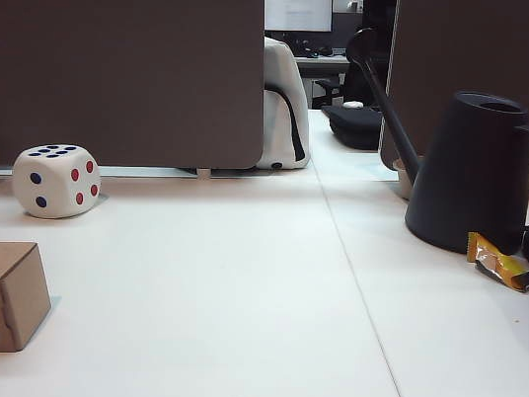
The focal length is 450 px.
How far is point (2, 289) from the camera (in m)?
0.337
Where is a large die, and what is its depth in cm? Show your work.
Location: (54, 180)
Opposite edges: (56, 144), (56, 218)
Apparent size = 218 − 144 = 74 px
Real size ≈ 10.3 cm
Distance from the camera = focal length × real size ÷ apparent size = 450 × 10.3 ÷ 74 = 62.6 cm
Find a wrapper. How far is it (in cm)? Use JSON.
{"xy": [501, 261], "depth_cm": 48.9}
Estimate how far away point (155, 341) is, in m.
0.376
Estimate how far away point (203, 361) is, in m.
0.355
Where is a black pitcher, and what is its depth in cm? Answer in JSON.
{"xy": [478, 173], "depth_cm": 50.8}
